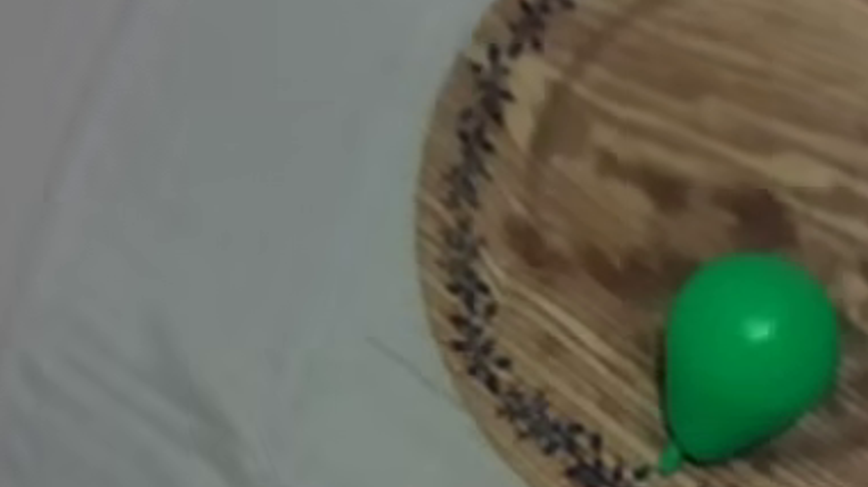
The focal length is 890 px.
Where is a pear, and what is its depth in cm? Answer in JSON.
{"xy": [748, 356], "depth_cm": 33.0}
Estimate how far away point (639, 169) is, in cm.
40.0
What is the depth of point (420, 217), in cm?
42.8
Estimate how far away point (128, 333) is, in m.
0.486
